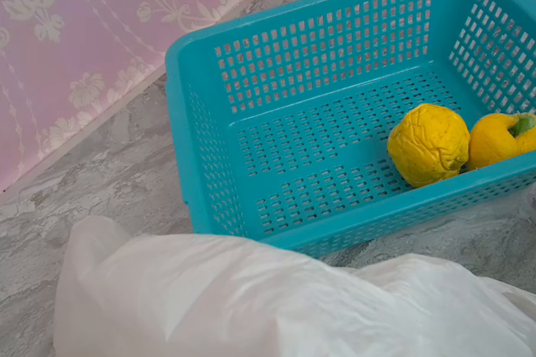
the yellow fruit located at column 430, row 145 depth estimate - 0.36 meters
